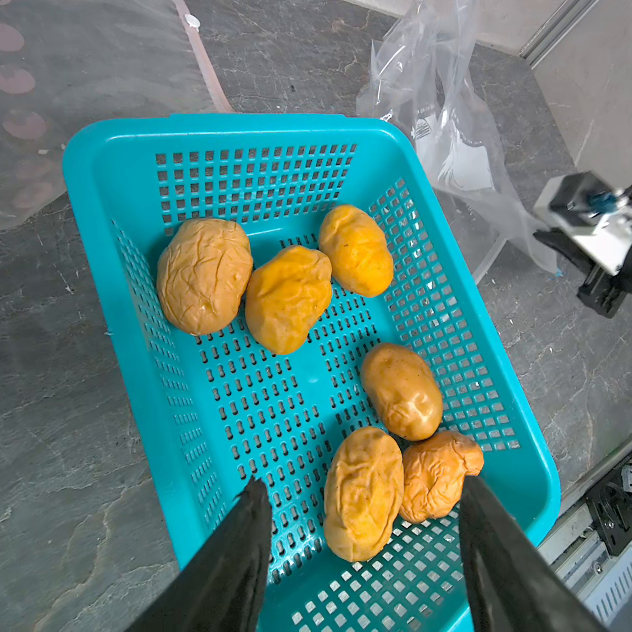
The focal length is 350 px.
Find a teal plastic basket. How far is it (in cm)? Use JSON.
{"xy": [238, 411], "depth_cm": 28.7}
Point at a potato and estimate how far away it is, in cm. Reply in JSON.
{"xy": [365, 472], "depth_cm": 26.7}
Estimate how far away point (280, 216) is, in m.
0.34
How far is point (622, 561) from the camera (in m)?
0.44
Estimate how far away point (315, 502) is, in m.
0.30
